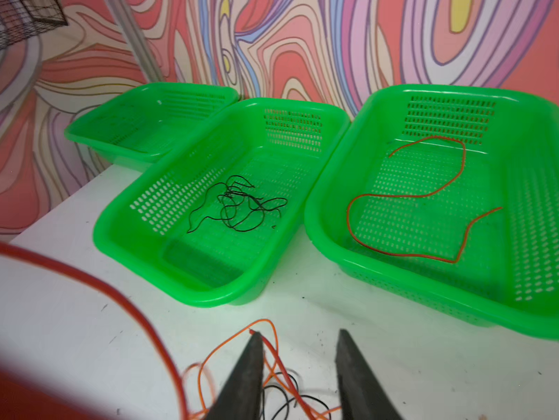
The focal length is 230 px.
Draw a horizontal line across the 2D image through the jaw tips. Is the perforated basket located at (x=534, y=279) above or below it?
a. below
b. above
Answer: b
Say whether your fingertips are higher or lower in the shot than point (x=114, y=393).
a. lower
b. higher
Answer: b
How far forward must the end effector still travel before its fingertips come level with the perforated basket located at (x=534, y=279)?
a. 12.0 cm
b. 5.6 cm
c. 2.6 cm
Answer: a
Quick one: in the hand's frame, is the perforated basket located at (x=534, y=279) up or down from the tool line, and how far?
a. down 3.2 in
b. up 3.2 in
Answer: a
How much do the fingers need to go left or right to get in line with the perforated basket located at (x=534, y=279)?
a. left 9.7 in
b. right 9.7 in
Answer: b
